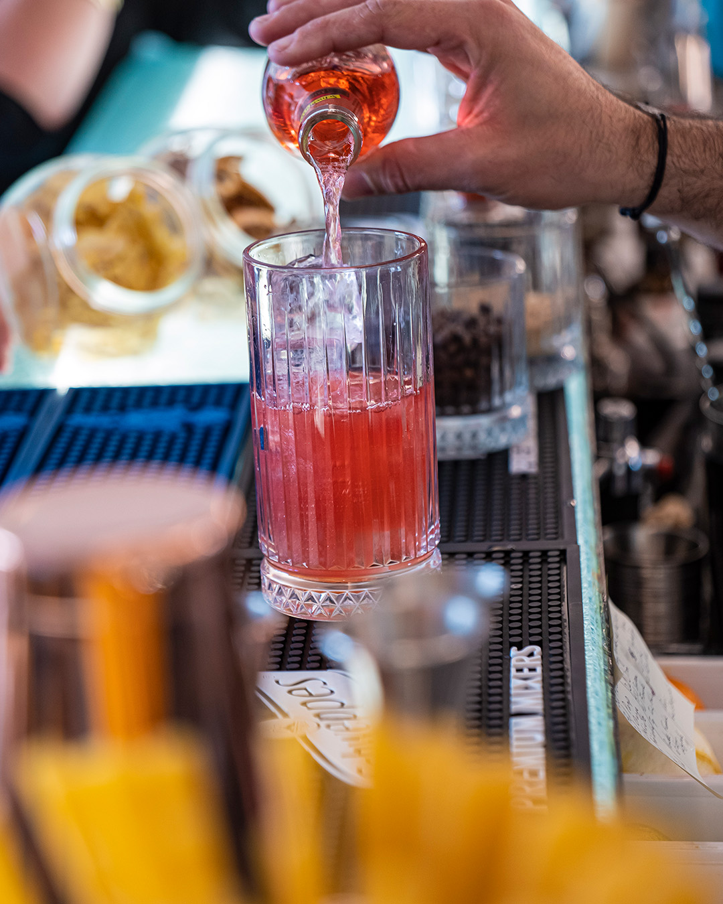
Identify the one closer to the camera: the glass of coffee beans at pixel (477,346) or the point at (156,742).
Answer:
the point at (156,742)
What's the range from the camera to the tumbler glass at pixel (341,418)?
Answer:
607mm
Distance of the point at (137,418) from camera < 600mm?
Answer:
no
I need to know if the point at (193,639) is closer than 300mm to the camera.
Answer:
no
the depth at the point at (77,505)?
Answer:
413mm
